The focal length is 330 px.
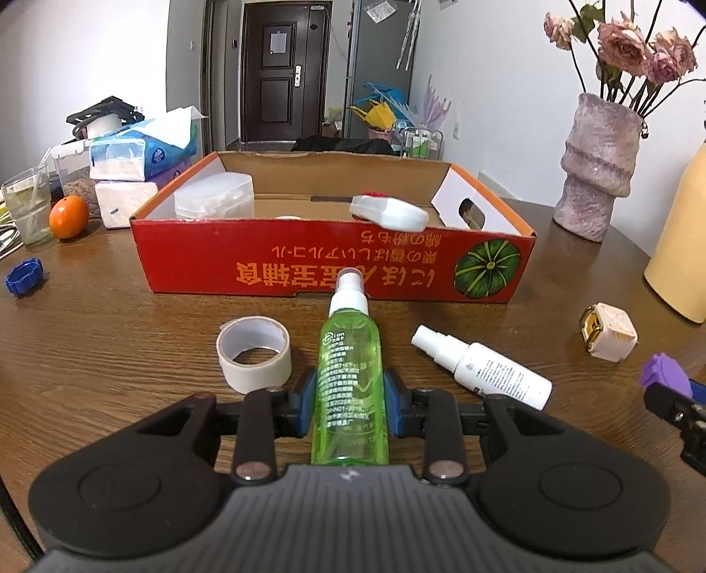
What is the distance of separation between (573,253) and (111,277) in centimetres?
58.0

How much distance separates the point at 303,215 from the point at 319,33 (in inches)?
177.68

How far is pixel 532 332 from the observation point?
25.3 cm

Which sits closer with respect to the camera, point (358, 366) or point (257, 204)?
point (358, 366)

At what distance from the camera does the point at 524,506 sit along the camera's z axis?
0.04 metres

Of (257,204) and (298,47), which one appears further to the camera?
(298,47)

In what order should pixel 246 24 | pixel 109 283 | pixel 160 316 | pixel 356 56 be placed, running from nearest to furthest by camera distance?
pixel 160 316 → pixel 109 283 → pixel 356 56 → pixel 246 24

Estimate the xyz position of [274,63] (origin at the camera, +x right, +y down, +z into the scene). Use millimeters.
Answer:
(-1038, -3117, 3574)

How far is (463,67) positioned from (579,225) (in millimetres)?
1523

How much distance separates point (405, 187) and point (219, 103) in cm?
375.8

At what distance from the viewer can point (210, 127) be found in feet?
10.29

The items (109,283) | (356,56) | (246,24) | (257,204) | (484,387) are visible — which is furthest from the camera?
(246,24)

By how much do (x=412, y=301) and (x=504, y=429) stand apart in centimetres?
20.2

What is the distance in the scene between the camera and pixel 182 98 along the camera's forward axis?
2.24 metres

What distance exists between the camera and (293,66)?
11.921 feet

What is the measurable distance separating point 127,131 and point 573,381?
0.52m

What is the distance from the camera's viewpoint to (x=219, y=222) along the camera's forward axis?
0.708 feet

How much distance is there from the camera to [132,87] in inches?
70.43

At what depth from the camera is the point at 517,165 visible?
108.2 centimetres

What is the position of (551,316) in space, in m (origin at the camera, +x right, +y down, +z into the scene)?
(0.191, 0.021, 0.273)

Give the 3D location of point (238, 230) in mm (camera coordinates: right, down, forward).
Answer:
(-79, -45, 221)

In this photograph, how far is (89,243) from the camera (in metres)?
0.32

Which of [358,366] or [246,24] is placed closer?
[358,366]
